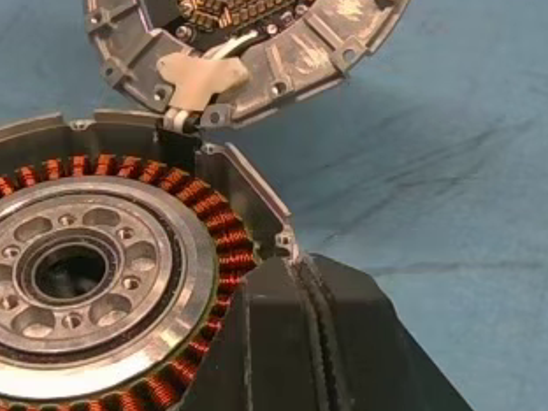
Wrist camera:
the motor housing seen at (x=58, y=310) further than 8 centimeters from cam Yes
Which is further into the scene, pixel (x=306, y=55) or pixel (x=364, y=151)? Pixel (x=364, y=151)
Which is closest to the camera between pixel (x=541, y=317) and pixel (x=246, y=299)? Pixel (x=246, y=299)
